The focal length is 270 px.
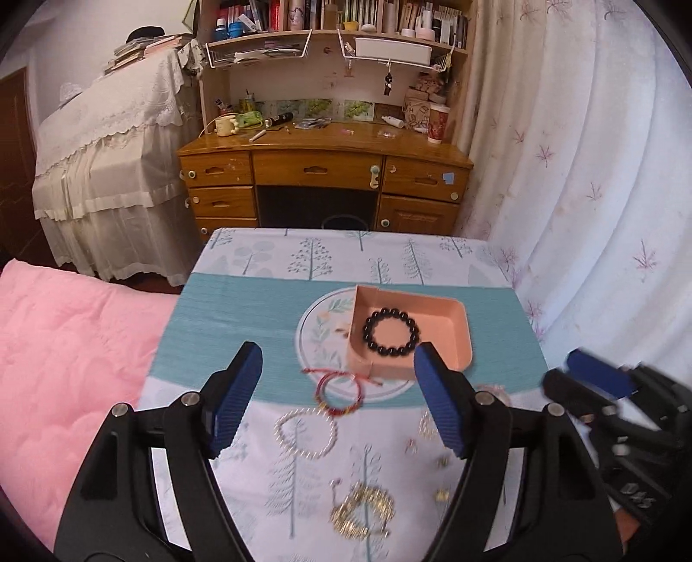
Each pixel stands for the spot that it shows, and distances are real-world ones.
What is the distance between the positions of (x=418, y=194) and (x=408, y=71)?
742mm

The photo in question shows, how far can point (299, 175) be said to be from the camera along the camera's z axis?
37.69 inches

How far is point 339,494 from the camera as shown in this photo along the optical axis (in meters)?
0.230

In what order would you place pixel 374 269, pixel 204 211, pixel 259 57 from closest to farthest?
1. pixel 374 269
2. pixel 259 57
3. pixel 204 211

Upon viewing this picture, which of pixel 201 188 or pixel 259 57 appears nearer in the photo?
pixel 259 57

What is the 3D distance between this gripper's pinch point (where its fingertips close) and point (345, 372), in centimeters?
24.7

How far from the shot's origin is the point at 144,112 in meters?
0.753

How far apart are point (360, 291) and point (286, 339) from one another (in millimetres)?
137

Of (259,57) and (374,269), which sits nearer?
(374,269)

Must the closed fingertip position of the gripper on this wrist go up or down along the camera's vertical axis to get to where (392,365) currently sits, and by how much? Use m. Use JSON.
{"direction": "down", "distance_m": 0.081}

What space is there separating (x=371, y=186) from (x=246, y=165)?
1.606ft

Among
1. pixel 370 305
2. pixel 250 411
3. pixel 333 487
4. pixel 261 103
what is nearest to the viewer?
pixel 333 487

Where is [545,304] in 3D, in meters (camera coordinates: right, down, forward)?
(0.502, 0.079, 0.506)

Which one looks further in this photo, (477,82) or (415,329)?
(477,82)

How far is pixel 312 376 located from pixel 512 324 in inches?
14.67

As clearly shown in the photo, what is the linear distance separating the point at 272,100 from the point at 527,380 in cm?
155.7

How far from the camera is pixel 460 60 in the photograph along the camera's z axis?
0.866 metres

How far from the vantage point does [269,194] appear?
1.020m

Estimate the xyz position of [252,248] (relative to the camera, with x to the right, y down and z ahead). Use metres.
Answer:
(-0.182, -0.050, 0.536)

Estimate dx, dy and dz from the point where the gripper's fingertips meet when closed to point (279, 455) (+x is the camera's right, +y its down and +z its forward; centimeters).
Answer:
(-7.3, 18.7, 13.2)

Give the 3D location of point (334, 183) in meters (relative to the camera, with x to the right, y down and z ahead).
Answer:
(-0.018, -0.337, 0.974)

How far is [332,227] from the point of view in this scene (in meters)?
1.113

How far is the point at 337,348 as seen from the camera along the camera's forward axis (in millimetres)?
381

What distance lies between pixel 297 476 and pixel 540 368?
1.383 feet

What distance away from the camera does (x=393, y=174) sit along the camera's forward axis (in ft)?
3.054

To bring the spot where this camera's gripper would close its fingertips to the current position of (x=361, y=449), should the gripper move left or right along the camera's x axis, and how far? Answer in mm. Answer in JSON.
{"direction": "right", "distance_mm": 27}

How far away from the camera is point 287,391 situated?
12.90 inches
